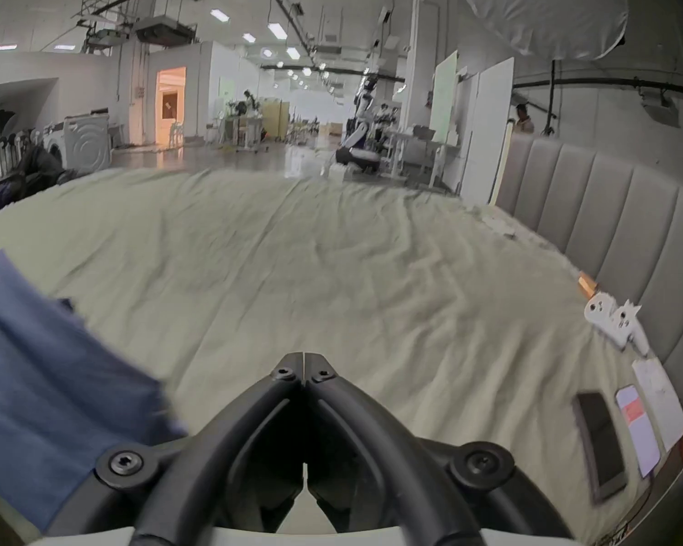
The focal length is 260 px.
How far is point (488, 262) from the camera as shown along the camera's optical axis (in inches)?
20.58

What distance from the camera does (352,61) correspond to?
5635mm

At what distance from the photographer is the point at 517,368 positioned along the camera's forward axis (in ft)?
0.91

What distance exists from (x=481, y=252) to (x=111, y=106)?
27.904 feet

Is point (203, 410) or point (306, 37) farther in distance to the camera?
point (306, 37)

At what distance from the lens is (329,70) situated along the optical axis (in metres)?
5.52

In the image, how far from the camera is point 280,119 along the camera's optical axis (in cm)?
591.9

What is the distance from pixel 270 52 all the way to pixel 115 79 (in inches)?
179.79

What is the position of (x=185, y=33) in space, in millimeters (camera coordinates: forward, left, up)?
(3808, 3847, 6172)

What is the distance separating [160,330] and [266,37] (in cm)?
836.5

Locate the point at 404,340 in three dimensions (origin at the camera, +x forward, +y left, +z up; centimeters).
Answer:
(30.4, -7.6, -8.2)

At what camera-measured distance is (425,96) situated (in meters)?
4.65

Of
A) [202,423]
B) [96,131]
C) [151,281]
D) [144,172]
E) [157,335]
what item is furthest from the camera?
[96,131]

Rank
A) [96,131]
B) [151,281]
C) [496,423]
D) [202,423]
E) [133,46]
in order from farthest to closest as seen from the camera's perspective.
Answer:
1. [133,46]
2. [96,131]
3. [151,281]
4. [496,423]
5. [202,423]

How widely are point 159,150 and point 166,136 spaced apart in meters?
1.47

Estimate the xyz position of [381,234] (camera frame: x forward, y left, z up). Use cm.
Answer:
(56.2, -8.9, 8.3)

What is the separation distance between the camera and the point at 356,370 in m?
0.26

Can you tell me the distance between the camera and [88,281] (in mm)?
258

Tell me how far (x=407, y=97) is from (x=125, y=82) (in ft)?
24.18

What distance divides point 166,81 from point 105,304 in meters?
8.21

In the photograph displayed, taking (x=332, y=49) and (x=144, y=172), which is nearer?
(x=144, y=172)

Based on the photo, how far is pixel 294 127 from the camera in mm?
6103
